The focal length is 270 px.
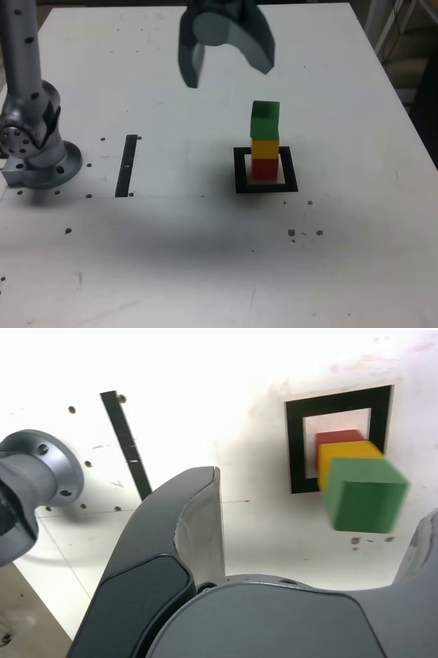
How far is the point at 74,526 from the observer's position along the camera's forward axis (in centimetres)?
39.4

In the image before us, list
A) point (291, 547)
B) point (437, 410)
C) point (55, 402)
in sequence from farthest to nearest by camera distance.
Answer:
point (291, 547)
point (55, 402)
point (437, 410)

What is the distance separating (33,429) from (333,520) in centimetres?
34.1

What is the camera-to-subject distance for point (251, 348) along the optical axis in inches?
9.61

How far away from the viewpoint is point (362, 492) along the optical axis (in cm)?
17.4

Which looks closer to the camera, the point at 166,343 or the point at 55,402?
the point at 166,343

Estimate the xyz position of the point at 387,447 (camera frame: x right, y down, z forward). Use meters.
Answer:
(0.175, -0.048, 0.271)

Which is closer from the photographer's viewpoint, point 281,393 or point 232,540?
point 281,393

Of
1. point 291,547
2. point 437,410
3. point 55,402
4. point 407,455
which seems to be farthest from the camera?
point 291,547

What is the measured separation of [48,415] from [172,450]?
151mm

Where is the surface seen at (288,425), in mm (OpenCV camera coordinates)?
(74, -71, 275)

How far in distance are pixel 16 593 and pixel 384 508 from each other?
2.30 metres

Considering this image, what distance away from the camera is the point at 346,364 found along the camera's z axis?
0.24 metres

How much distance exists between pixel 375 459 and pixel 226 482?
0.532 ft

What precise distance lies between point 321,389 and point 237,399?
0.263 ft

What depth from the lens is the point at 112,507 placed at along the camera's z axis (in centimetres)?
36.5

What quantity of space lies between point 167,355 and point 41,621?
2.34 metres

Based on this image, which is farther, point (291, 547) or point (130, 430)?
point (291, 547)

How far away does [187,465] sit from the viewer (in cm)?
31.5

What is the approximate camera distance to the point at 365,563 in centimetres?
35.1

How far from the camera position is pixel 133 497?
1.150 ft

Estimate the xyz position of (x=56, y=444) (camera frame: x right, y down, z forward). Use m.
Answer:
(-0.191, -0.060, 0.316)

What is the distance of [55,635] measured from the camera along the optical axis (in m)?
2.00
